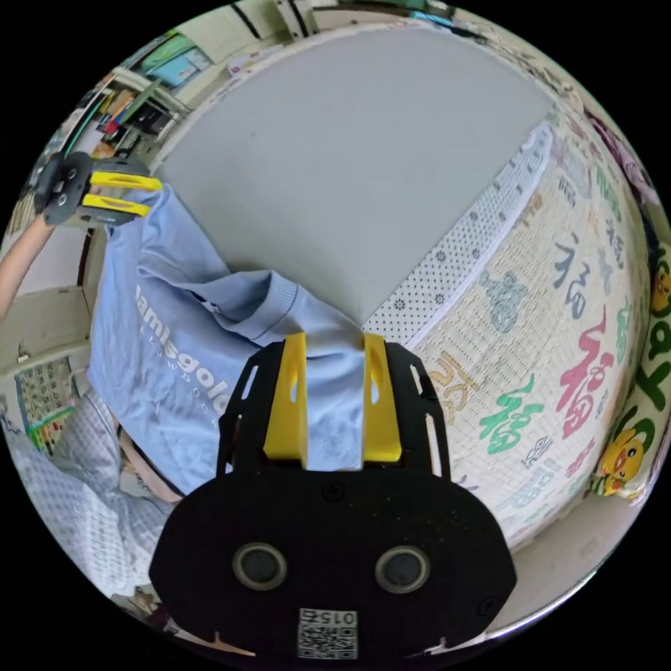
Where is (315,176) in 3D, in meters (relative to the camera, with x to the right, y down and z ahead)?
(-0.025, -0.178, 0.169)

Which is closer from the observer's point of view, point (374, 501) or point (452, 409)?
point (374, 501)

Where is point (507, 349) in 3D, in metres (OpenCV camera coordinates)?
(0.204, 0.011, 0.185)

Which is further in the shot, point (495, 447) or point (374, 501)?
point (495, 447)

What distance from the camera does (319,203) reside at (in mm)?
173

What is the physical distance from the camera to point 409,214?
17.0 centimetres

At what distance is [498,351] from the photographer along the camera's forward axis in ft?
0.617

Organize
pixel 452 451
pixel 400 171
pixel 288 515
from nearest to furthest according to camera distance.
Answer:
pixel 288 515 < pixel 400 171 < pixel 452 451

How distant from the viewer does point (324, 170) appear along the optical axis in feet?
0.548

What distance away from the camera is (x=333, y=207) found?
0.569ft

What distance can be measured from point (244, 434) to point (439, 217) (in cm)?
23.9

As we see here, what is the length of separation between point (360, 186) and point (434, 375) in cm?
22.0

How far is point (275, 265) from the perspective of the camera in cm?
19.0

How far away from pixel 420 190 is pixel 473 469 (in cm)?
37.6

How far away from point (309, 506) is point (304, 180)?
0.254 meters

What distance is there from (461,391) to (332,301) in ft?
0.599

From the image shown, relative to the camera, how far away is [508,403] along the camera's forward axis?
7.63 inches

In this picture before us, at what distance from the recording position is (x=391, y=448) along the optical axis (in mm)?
61

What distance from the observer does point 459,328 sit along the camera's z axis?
0.193 meters

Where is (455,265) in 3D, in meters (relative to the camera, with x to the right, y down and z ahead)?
(0.121, -0.079, 0.175)

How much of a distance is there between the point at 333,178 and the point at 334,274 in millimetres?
109

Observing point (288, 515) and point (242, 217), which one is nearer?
point (288, 515)

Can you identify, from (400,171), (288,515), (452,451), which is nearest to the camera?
(288,515)
